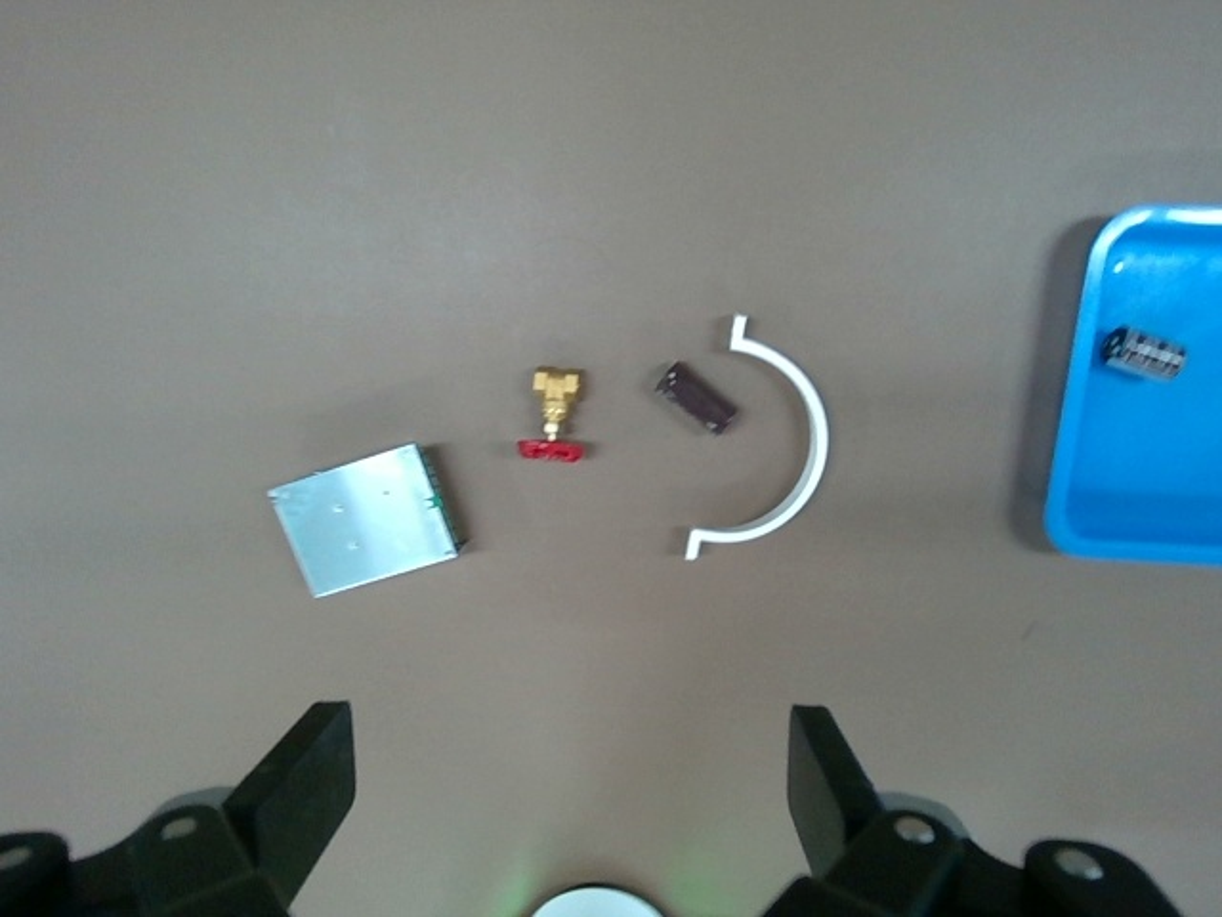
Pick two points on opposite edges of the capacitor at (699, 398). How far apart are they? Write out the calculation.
True size ≈ 6.7 cm
Endpoints: (663, 372), (732, 423)
Apparent size = sqrt((732 - 663)^2 + (423 - 372)^2) = 86 px
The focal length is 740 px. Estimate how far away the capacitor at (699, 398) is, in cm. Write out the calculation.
Distance from the camera = focal length * true size / apparent size = 740 * 6.7 / 86 = 57.7 cm
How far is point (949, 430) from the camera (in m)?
0.593
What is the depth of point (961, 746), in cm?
65.2
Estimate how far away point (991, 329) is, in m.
0.575
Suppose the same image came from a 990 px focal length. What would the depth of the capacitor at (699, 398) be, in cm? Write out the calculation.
Distance from the camera = focal length * true size / apparent size = 990 * 6.7 / 86 = 77.1 cm
